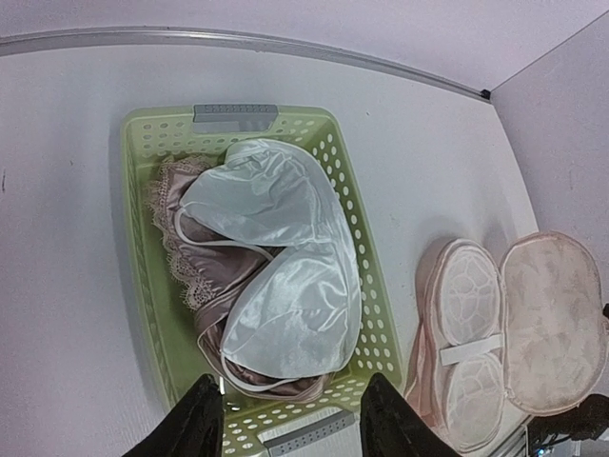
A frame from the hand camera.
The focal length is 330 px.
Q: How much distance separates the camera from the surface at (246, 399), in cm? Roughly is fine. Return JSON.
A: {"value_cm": 28}
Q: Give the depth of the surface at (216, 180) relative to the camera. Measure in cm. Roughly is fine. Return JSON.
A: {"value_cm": 30}
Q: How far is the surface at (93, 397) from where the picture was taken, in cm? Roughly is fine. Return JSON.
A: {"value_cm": 23}
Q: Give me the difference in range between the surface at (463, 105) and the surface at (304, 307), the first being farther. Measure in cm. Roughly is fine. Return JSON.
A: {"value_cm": 32}
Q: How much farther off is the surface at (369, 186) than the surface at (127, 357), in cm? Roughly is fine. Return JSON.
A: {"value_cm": 17}
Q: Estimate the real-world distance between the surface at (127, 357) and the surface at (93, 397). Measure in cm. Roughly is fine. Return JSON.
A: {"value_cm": 5}
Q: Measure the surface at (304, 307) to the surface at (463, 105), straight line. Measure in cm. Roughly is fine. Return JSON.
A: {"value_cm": 59}
